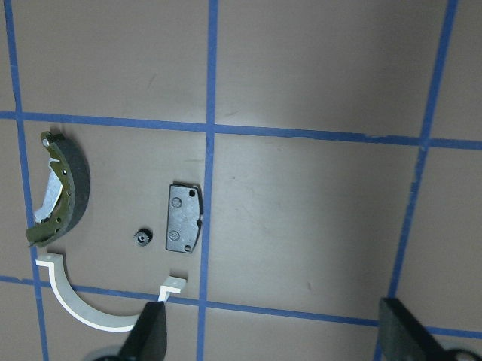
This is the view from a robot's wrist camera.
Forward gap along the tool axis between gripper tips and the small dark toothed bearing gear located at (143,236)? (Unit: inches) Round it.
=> Approx. 11 in.
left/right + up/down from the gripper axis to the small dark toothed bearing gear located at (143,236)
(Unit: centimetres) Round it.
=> 14 cm left and 4 cm down.
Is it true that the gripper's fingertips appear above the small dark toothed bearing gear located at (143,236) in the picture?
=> No.
